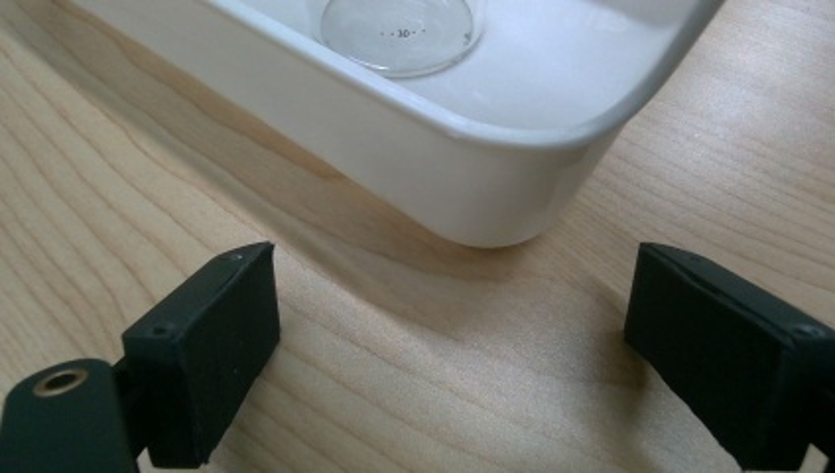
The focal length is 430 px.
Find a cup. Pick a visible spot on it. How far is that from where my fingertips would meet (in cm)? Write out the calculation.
Where the fingertips would meet: pixel (450, 261), depth ~ 11.2 cm
Cup: pixel (406, 36), depth ~ 14.5 cm
Ahead = object depth - fingertip depth = 14.5 - 11.2 = 3.3 cm
Right of the fingertips ~ -1.2 cm
Down from the fingertips ~ -7.4 cm
Total distance = sqrt(ahead**2 + right**2 + down**2) = sqrt(3.3**2 + (-1.2)**2 + (-7.4)**2) = 8.2 cm
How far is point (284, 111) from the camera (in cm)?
10.0
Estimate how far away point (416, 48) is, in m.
0.14
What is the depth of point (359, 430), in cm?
9.0
